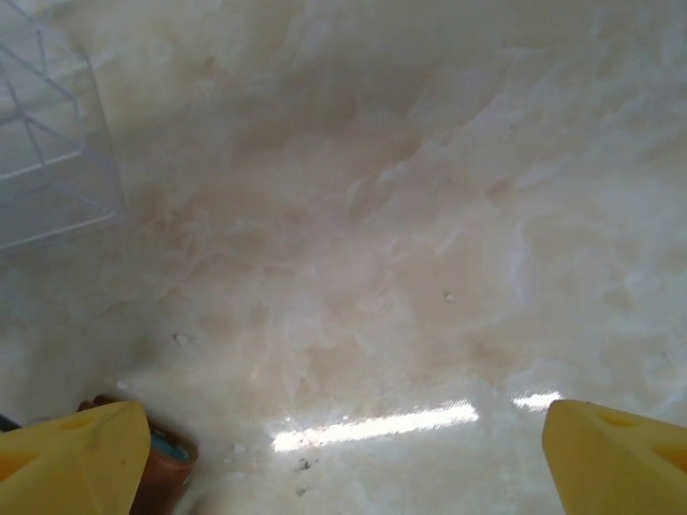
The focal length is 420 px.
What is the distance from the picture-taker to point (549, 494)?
0.220m

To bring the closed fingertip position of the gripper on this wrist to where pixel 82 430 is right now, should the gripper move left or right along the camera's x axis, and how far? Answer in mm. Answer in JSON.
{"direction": "left", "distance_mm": 48}

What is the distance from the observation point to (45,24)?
0.240m

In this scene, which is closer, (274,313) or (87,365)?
(274,313)

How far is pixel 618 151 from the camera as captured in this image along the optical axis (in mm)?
200

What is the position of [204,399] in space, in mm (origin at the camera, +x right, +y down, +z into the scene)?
(-82, 81, 248)

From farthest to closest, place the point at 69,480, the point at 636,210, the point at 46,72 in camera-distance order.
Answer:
the point at 46,72, the point at 636,210, the point at 69,480

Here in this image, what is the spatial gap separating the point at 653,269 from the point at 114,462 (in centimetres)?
23.2

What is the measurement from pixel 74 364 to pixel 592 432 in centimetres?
28.3

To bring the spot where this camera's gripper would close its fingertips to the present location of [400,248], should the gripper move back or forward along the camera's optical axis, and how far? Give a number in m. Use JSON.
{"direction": "forward", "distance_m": 0.128}

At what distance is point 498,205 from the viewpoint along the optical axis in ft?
0.692

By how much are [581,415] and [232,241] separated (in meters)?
0.193

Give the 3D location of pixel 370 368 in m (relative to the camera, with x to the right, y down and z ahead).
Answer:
(0.015, 0.058, 0.230)

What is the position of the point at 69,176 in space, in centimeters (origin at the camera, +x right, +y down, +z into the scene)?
(-16.3, -5.1, 24.8)

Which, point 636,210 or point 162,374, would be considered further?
point 162,374

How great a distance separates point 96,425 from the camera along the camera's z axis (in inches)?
3.05

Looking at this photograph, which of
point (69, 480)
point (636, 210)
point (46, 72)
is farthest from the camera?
point (46, 72)

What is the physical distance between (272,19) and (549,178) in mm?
163

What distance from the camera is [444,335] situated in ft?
0.727

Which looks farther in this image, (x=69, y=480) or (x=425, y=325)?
(x=425, y=325)

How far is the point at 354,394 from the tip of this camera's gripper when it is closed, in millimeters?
144

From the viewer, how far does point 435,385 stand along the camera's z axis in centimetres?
22.5

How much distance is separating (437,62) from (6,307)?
0.968ft

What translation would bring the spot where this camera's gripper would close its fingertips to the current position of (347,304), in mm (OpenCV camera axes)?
(1, -13, 135)

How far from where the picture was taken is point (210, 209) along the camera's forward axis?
23.6 centimetres

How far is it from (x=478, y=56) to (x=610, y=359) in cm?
16.4

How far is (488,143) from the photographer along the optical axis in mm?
209
